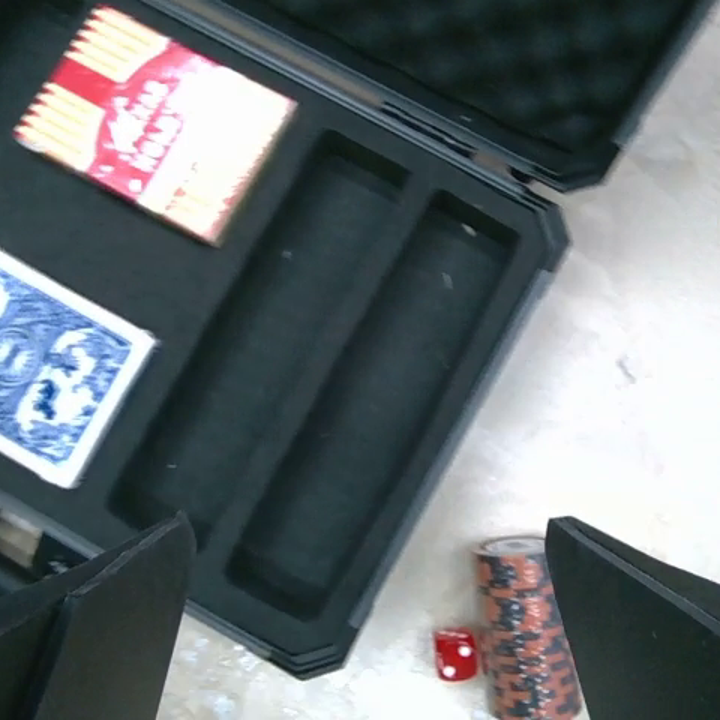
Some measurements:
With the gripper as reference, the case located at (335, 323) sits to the left.
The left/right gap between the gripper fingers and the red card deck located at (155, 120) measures 0.084 metres to the left.
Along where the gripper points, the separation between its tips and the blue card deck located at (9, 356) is 0.102 metres.
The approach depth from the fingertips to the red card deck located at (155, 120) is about 0.170 metres.
